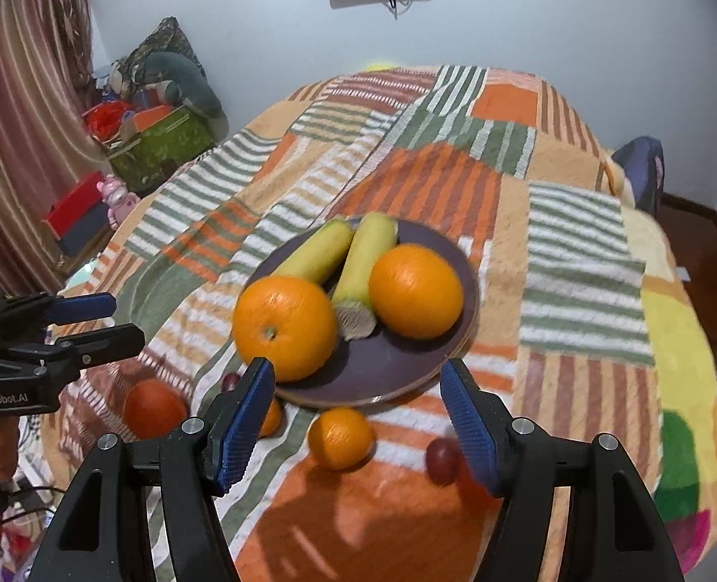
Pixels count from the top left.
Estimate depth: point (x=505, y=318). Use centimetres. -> Roughly 22.2 cm
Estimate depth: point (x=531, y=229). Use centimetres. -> Roughly 26.7 cm
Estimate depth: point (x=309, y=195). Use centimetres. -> Roughly 35.0 cm
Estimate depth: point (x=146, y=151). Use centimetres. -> Roughly 110.7 cm
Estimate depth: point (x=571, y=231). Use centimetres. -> Roughly 25.8 cm
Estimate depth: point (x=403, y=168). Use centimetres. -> Roughly 35.7 cm
